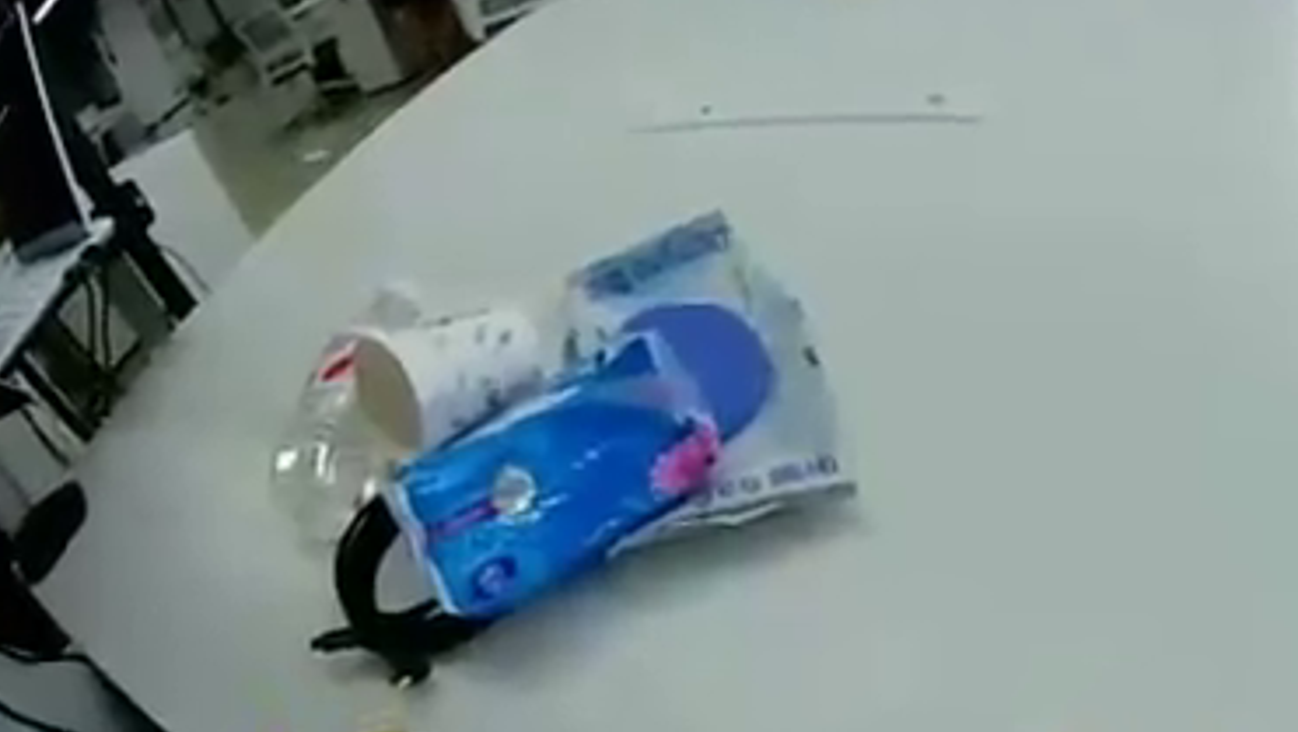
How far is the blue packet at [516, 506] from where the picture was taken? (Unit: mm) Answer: 290mm
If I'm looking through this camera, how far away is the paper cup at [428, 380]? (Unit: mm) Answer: 319mm
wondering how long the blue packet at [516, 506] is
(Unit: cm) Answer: 13.5cm
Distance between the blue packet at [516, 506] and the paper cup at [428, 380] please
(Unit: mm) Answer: 78mm
